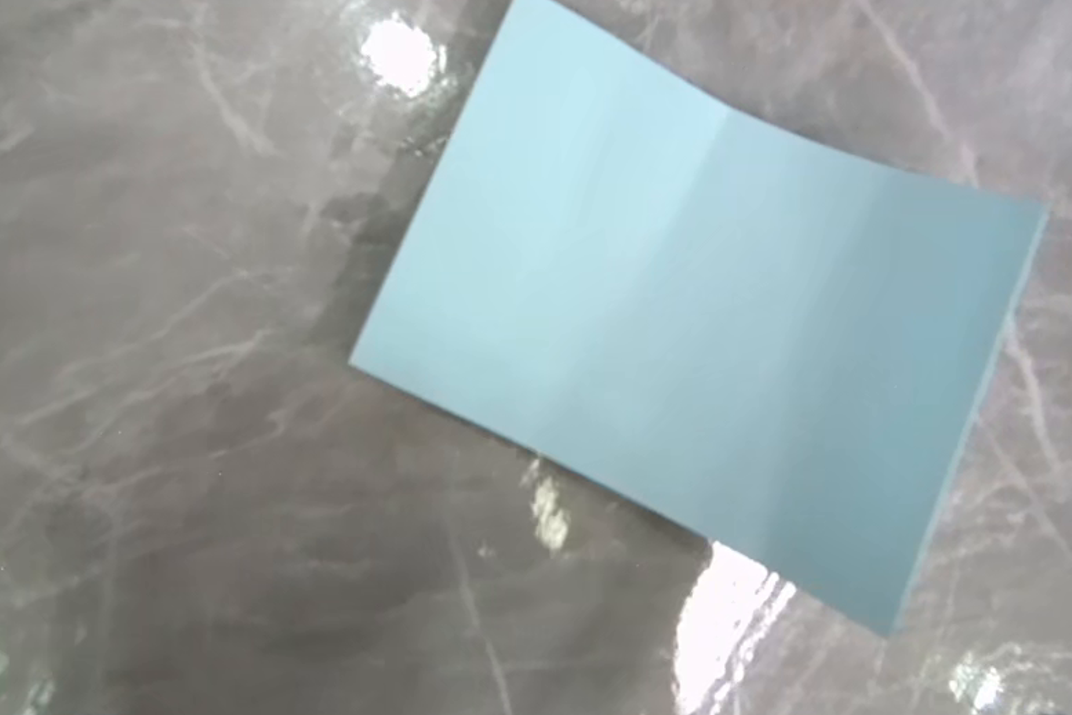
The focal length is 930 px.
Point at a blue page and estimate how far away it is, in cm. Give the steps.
Position in the image: (701, 304)
Edge pixels: (426, 191), (969, 423)
Apparent span = √((969 - 426)² + (423 - 191)²) = 590 px
Actual span ≈ 7.4 cm
Distance from the camera = focal length · actual span / apparent span = 930 · 7.4 / 590 = 11.7 cm
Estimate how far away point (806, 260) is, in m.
0.128
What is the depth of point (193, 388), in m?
0.121
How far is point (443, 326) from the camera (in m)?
0.121
